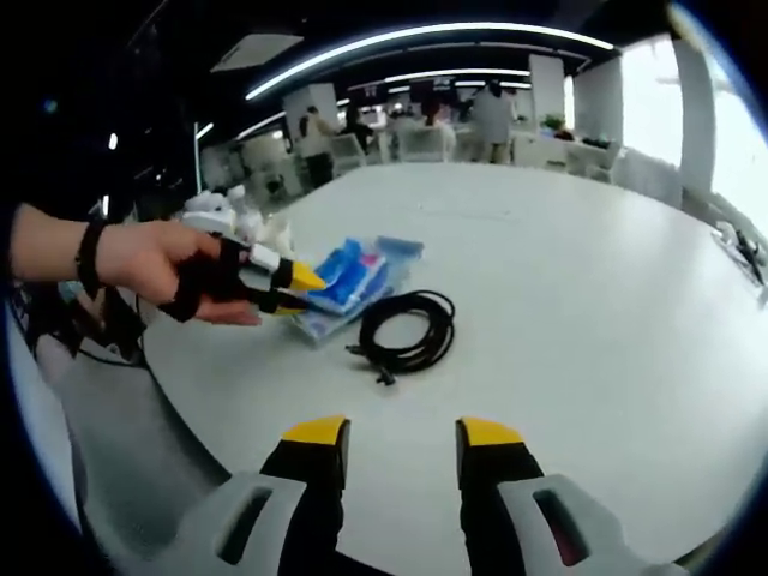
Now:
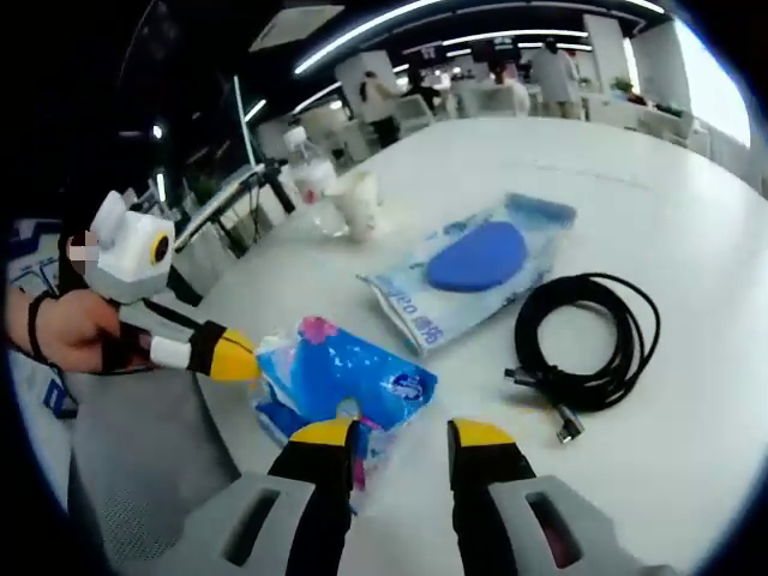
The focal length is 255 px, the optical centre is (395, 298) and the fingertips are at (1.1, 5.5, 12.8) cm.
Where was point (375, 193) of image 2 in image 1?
[289, 241]
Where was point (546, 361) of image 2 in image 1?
[374, 342]
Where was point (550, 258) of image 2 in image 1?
[394, 281]
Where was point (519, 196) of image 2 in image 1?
[383, 237]
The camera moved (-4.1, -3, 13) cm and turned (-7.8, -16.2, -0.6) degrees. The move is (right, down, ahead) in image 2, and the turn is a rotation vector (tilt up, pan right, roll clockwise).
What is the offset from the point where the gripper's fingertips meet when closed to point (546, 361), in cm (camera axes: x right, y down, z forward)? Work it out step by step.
In image 1: (374, 342)
Lens distortion: too large to triangulate
Depth by eye ≈ 13.3 cm
Right of the camera ≈ 9.2 cm
Down from the camera ≈ 3.8 cm
Offset = (right, down, depth) - fingertips = (9.2, 3.8, 13.3) - (1.1, 5.5, 12.8) = (8.1, -1.7, 0.5) cm
If I closed now, would that point be between the fingertips? no
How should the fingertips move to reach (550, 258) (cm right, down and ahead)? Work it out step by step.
In image 1: (394, 281)
Lens distortion: too large to triangulate
Depth by eye ≈ 19.0 cm
Right of the camera ≈ 13.4 cm
Down from the camera ≈ -3.5 cm
Offset = (right, down, depth) - fingertips = (13.4, -3.5, 19.0) - (1.1, 5.5, 12.8) = (12.3, -9.0, 6.2) cm
If I closed now, would that point be between the fingertips? no
